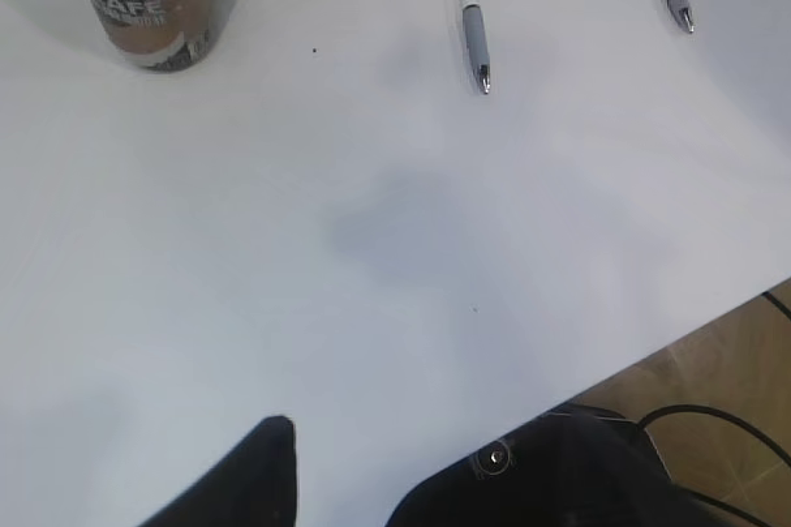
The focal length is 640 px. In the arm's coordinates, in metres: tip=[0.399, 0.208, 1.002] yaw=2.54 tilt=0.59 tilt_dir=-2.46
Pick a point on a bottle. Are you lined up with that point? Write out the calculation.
Bottle: pixel (163, 35)
Spot straight below the gripper: (342, 431)
Gap right in the image ≈ -0.098 m
Gap up in the image ≈ 0.195 m
Image right, in the arm's axes = (cos(yaw), sin(yaw)) = (cos(2.54), sin(2.54)) = (-0.824, 0.566)
Image up, in the arm's axes = (-sin(yaw), cos(yaw)) = (-0.566, -0.824)
Move = gap right × image right + gap up × image up = -0.098 × (-0.824, 0.566) + 0.195 × (-0.566, -0.824) = (-0.030, -0.216) m
Target = tip + move = (0.399, 0.208) + (-0.030, -0.216) = (0.369, -0.008) m
Distance to move = √((-0.030)² + (-0.216)²) = 0.218 m
Lined up (within 0.02 m)? 0.218 ≥ 0.02, so no
